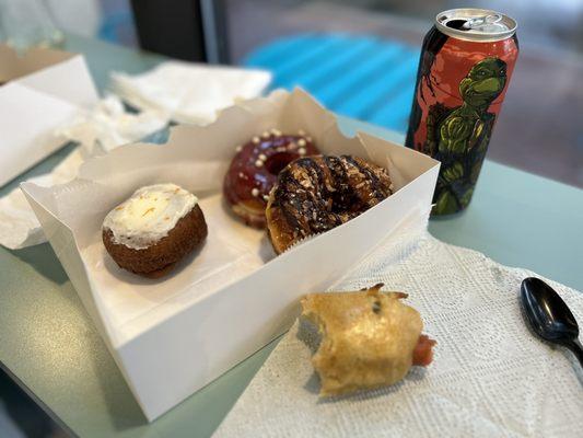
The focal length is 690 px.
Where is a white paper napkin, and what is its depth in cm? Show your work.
Pixel: (189, 89)
Edges: (114, 91), (266, 87)
Apparent span = sqrt((266 - 114)^2 + (91 - 87)^2) = 152 px
True span: about 15.3 cm
Distance from the camera = focal length * true span / apparent span = 690 * 15.3 / 152 = 69.5 cm
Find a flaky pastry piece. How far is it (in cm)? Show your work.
Pixel: (365, 338)
Edges: (302, 314), (432, 345)
Apparent span = sqrt((432 - 302)^2 + (345 - 314)^2) = 134 px
True span: about 7.5 cm
Distance from the camera = focal length * true span / apparent span = 690 * 7.5 / 134 = 38.6 cm
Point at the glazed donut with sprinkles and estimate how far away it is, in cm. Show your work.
Pixel: (261, 171)
Edges: (233, 211), (299, 130)
Apparent span = sqrt((299 - 233)^2 + (211 - 130)^2) = 104 px
True span: about 7.9 cm
Distance from the camera = focal length * true span / apparent span = 690 * 7.9 / 104 = 52.4 cm
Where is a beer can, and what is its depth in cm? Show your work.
Pixel: (462, 98)
Edges: (440, 214), (477, 10)
Apparent span = sqrt((477 - 440)^2 + (214 - 10)^2) = 207 px
True span: about 13.6 cm
Distance from the camera = focal length * true span / apparent span = 690 * 13.6 / 207 = 45.3 cm
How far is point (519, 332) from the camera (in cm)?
41.8
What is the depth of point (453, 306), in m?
0.43
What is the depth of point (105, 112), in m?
0.63
